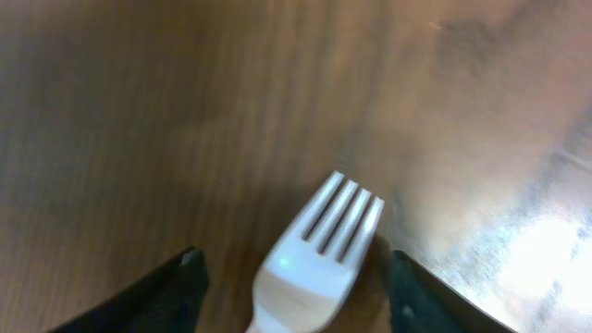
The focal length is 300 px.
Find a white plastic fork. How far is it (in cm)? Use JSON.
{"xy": [318, 245], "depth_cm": 9.8}
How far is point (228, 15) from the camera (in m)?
0.103
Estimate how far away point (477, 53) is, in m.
0.092
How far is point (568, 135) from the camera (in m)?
0.089
